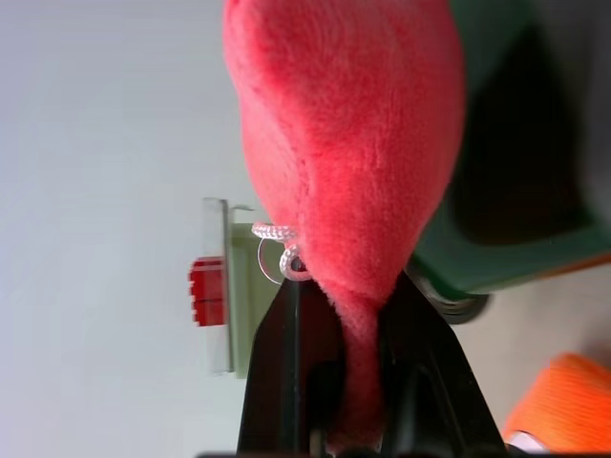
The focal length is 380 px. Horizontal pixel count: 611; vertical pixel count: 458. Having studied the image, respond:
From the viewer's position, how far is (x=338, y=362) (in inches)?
2.45

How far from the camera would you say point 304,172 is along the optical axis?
6.2cm

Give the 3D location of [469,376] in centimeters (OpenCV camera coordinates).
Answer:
(2.7, 2.4, 6.1)

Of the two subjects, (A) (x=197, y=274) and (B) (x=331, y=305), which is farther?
(A) (x=197, y=274)

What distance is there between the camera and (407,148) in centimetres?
6.2

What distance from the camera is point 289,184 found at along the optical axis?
0.07 meters

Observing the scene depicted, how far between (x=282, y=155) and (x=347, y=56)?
0.74 inches

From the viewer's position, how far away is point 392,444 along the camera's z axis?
6.5cm

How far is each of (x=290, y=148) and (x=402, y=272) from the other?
0.108 ft

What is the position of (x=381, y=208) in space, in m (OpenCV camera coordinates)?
(0.012, -0.004, 0.061)

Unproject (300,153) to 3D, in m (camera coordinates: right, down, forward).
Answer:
(-0.001, -0.013, 0.061)

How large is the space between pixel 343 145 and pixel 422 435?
49mm

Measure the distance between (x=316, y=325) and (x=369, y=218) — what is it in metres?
0.02

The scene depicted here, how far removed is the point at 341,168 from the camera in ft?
0.20

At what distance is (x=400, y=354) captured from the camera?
0.06 metres

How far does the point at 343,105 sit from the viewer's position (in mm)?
59

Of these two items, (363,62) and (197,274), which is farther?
(197,274)

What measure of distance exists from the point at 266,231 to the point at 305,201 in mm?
17

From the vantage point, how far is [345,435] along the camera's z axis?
0.07 m
